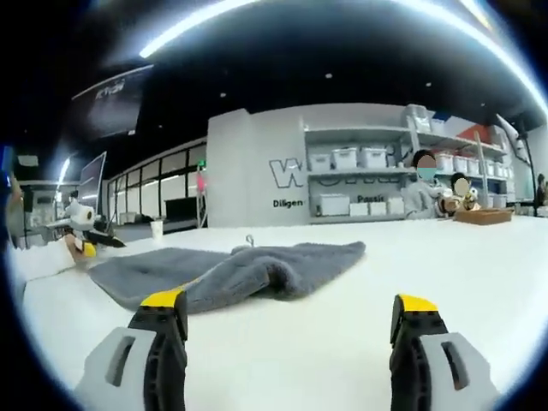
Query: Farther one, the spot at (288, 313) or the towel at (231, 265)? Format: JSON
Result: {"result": "towel at (231, 265)"}
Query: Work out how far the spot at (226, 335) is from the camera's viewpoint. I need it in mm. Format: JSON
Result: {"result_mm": 140}
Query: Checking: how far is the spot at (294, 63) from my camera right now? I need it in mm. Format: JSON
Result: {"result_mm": 1749}
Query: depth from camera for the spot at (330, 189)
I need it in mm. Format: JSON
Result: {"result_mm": 2665}
